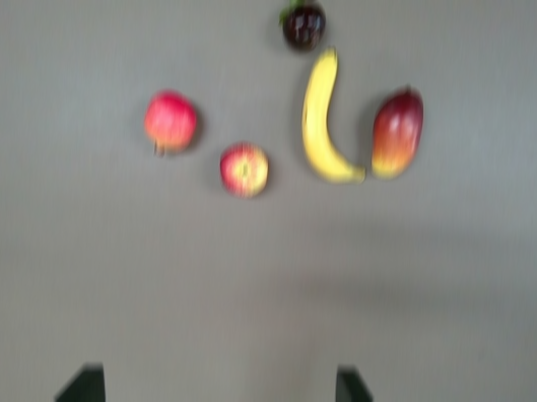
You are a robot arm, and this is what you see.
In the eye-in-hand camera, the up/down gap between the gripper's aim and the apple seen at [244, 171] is 5.0in up.
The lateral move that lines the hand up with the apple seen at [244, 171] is 0.3in to the right.
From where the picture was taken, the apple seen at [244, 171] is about 22.4in away.
